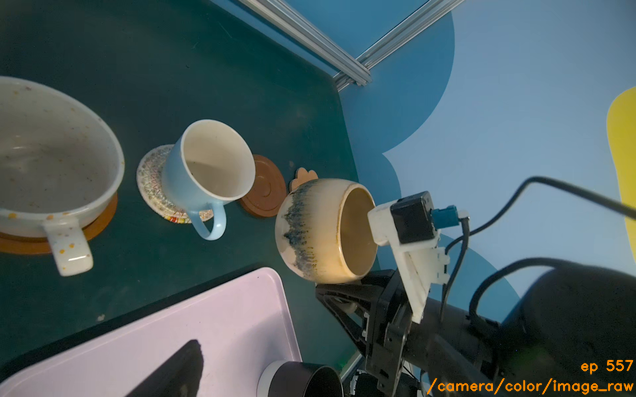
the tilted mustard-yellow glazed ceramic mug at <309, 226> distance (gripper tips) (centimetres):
11
